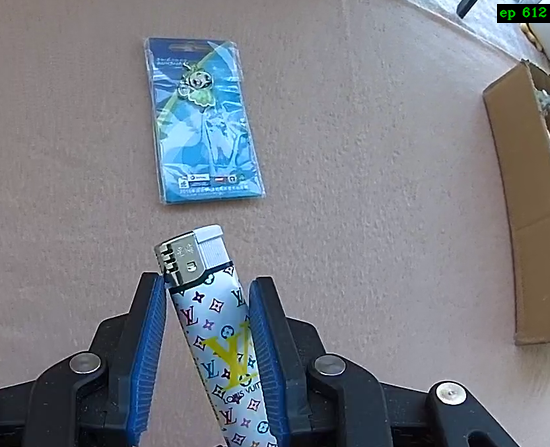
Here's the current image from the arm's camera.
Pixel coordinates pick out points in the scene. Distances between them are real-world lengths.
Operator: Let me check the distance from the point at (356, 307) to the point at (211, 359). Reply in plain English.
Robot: Estimated: 15.2 cm.
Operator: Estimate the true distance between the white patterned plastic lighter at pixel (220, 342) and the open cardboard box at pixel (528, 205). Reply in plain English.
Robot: Close to 33.2 cm.
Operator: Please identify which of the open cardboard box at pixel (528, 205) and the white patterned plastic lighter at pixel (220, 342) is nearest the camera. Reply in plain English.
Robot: Closer: the white patterned plastic lighter
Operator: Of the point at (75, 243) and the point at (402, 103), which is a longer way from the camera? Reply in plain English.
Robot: The point at (402, 103), I'd say.
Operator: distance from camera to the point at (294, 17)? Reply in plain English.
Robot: It's about 30.7 cm away.
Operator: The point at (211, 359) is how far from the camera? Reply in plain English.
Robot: Approximately 12.7 cm.
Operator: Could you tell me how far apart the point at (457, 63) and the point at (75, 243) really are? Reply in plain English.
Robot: About 40.7 cm apart.
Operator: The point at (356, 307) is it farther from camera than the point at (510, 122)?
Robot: no
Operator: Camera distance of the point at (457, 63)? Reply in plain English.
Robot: 39.1 cm, roughly.
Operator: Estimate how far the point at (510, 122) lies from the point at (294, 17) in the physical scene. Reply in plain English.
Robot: Roughly 24.0 cm in a straight line.
